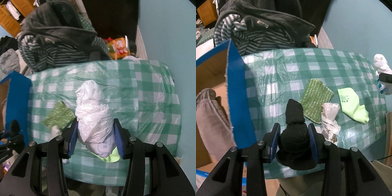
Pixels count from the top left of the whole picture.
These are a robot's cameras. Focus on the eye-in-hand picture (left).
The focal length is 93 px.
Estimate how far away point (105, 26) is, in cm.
76.3
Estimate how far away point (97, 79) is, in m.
0.277
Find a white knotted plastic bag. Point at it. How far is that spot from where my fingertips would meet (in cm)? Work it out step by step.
Where the fingertips would meet: at (96, 123), depth: about 12.9 cm
White knotted plastic bag: at (92, 102), depth: about 11.6 cm
Forward = object depth - fingertip depth = 11.6 - 12.9 = -1.3 cm
Right of the fingertips: about -0.5 cm
Down from the fingertips: about -3.0 cm
Straight-line distance = sqrt(forward^2 + right^2 + down^2) = sqrt((-1.3)^2 + (-0.5)^2 + (-3.0)^2) = 3.3 cm
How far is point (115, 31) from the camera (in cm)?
80.2
